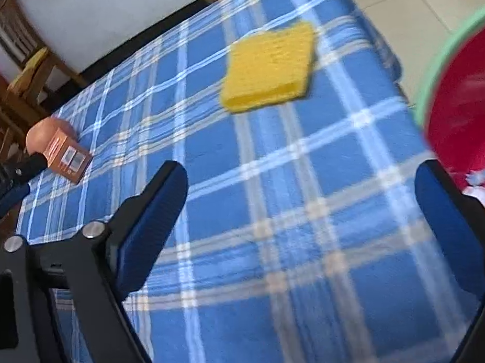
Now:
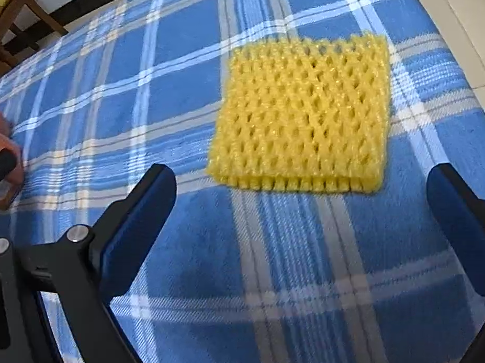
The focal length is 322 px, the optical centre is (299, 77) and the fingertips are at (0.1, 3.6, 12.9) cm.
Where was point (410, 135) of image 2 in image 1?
[326, 67]
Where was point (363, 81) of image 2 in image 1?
[297, 43]
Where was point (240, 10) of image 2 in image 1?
[237, 27]
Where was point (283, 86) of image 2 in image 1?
[258, 56]
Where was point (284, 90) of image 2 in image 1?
[258, 57]
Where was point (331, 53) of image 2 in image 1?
[283, 36]
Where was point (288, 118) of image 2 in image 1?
[261, 71]
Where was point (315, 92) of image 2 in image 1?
[274, 56]
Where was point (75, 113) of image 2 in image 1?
[133, 107]
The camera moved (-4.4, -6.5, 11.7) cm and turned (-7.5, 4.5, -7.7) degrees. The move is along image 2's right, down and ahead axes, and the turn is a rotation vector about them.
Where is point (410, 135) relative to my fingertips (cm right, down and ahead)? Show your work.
In image 1: (326, 67)
Lens distortion: small
Corrected for the turn = (326, 67) rotated by (7.5, -4.5, 7.7) degrees = (305, 27)
Parallax in y = 27 - 135 = -108 px
Pixels from centre = 27 - 77 = -50 px
Depth = (focal length * move down - pixels from centre * move ahead) / parallax = (322 * (-6.5) - (-50) * 11.7) / (-108) = (-2093 - (-585)) / (-108) = -1508 / (-108) = 14.0 cm
Right of the camera ≈ 5.1 cm
Down from the camera ≈ 2.6 cm
From the fingertips = (right, down, depth) - fingertips = (5.1, 2.6, 14.0) - (0.1, 3.6, 12.9) = (5.0, -1.0, 1.1) cm
Between the fingers? maybe
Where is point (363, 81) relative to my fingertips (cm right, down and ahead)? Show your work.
In image 1: (297, 43)
Lens distortion: small
Corrected for the turn = (297, 43) rotated by (7.5, -4.5, 7.7) degrees = (279, -2)
Parallax in x = 279 - 363 = -84 px
Pixels from centre = 279 - 299 = -20 px
Depth = (focal length * move right - pixels from centre * move ahead) / parallax = (322 * (-4.4) - (-20) * 11.7) / (-84) = (-1416.8 - (-234)) / (-84) = -1182.8 / (-84) = 14.1 cm
Right of the camera = (x - centre x) * depth / focal length = (363 - 299) * 14.1 / 322 = 2.8 cm
Down from the camera = (y - centre y) * depth / focal length = (81 - 77) * 14.1 / 322 = 0.2 cm
From the fingertips = (right, down, depth) - fingertips = (2.8, 0.2, 14.1) - (0.1, 3.6, 12.9) = (2.7, -3.4, 1.2) cm
Between the fingers? no
